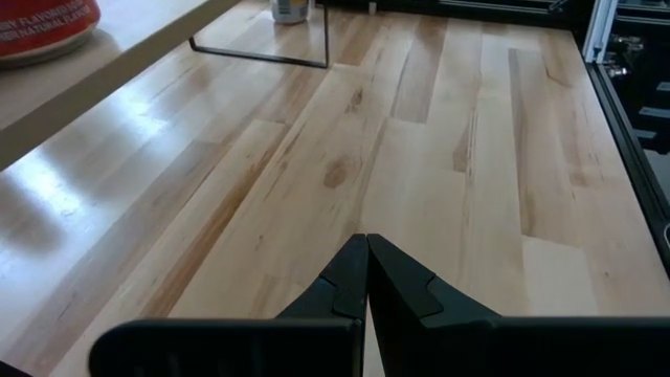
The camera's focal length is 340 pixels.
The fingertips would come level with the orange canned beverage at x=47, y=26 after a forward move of 2.0 inches.
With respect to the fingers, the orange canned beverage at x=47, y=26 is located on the left.
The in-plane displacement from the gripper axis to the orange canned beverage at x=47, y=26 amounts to 4.9 inches to the left and 2.8 inches up.
